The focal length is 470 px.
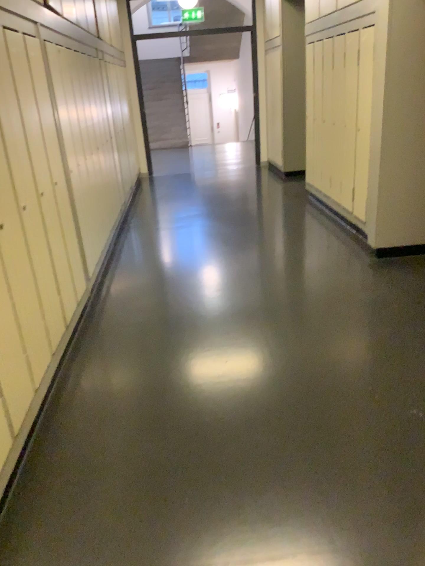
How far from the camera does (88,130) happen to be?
4.02 metres

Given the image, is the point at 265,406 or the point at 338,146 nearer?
the point at 265,406

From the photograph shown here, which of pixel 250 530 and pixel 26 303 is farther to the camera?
pixel 26 303

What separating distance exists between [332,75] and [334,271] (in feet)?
7.19

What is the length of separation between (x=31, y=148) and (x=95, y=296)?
1455 mm

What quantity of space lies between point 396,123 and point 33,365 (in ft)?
9.83

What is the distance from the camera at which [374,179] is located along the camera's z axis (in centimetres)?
370

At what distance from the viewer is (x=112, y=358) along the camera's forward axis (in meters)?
2.79

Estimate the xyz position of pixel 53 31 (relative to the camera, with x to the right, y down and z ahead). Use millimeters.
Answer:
(-1035, -1608, 3082)

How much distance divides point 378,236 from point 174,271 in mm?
1699

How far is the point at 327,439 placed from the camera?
2.03 m

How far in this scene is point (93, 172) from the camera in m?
4.03

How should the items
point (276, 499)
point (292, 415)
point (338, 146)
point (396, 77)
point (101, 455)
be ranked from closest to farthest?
point (276, 499) < point (101, 455) < point (292, 415) < point (396, 77) < point (338, 146)

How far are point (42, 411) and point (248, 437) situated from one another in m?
1.01

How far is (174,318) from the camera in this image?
321cm

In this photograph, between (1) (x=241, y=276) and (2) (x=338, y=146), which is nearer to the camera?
(1) (x=241, y=276)

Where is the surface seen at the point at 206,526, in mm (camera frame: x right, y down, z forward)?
(-20, 888, 1677)

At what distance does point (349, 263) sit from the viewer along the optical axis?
12.8 ft

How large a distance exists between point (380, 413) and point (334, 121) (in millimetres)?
3434

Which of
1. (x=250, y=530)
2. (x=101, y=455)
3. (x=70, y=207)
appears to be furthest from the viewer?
(x=70, y=207)

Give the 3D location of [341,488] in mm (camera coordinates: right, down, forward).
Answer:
(488, 800, 1780)

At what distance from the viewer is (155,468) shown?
1955 millimetres

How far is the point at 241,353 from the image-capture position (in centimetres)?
273
